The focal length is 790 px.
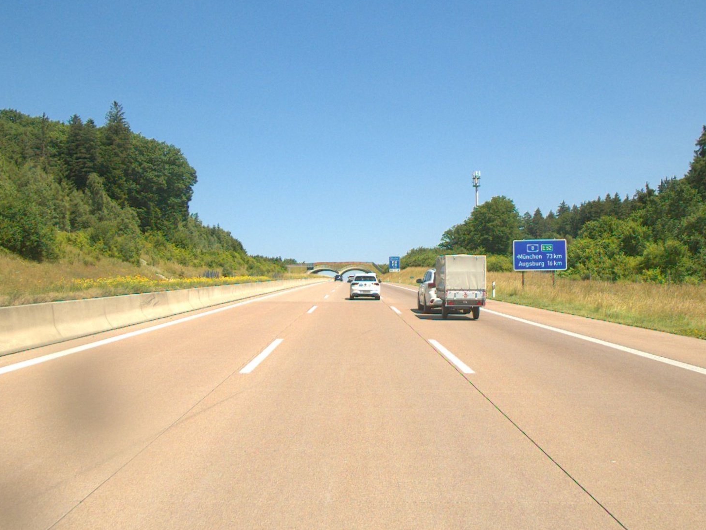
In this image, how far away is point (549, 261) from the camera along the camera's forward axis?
51.5 metres

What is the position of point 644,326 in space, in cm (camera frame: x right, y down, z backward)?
(865, 174, -2303)

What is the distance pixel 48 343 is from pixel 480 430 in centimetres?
1139

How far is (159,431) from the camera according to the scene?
298 inches

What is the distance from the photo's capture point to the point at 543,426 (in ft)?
26.1

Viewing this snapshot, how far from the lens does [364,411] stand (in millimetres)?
8820

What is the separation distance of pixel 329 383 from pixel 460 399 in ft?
6.90

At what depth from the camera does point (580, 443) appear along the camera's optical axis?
7.15 meters

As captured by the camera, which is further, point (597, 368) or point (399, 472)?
point (597, 368)

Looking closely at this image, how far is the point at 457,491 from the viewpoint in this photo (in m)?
5.54

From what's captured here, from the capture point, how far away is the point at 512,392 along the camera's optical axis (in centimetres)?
1014

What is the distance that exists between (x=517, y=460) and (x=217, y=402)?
13.6 ft

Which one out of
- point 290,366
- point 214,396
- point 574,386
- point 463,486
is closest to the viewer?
point 463,486

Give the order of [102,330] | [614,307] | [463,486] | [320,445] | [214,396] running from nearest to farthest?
[463,486]
[320,445]
[214,396]
[102,330]
[614,307]

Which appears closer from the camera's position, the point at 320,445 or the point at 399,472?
the point at 399,472

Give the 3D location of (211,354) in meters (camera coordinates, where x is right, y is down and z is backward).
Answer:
(-2.65, 1.59, -14.74)

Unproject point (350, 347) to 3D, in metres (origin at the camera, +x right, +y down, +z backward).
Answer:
(-0.05, 1.63, -16.34)

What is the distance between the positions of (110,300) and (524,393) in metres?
14.0

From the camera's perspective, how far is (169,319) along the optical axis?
1014 inches

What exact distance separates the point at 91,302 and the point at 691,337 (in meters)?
15.0

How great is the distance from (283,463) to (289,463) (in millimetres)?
116

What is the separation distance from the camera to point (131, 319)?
74.2ft

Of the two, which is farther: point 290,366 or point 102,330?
point 102,330
